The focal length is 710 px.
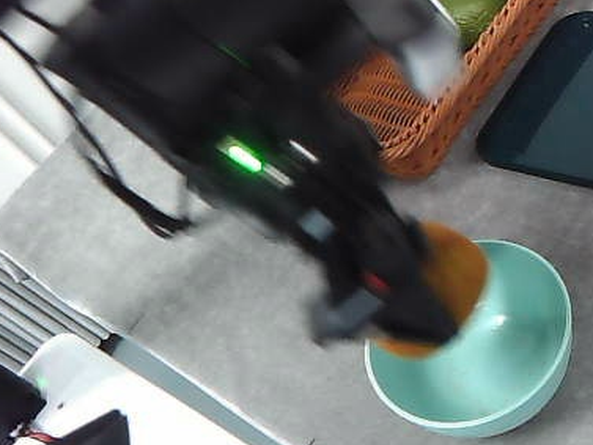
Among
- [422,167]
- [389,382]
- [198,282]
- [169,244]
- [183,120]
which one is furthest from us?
[169,244]

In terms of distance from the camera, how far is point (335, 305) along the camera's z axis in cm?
29.1

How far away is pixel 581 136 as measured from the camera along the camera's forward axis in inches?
19.44

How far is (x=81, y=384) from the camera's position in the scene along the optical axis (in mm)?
595

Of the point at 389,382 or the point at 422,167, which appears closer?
the point at 389,382

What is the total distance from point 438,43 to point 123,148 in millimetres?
614

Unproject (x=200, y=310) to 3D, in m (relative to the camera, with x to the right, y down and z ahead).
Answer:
(-0.077, 0.071, 0.583)

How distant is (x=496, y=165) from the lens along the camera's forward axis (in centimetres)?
52.1

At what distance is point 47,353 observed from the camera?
0.639 meters

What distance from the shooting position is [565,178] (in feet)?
1.566

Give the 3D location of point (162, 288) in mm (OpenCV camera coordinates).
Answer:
(-113, 57, 623)

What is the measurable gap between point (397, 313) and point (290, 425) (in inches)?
8.30

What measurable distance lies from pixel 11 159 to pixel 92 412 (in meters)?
1.099

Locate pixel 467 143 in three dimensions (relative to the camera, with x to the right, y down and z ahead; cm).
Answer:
(13.5, -6.3, 55.0)

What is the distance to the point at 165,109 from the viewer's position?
25.1cm

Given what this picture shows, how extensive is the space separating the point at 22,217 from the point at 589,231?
0.608m

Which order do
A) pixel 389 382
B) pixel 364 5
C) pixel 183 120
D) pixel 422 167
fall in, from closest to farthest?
pixel 364 5 → pixel 183 120 → pixel 389 382 → pixel 422 167

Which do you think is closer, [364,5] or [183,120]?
[364,5]

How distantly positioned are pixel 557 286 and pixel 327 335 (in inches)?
5.70

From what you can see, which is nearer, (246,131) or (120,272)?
(246,131)

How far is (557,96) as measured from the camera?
1.734 feet

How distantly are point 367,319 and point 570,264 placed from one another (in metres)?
0.210

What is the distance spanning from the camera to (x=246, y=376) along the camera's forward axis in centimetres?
51.5
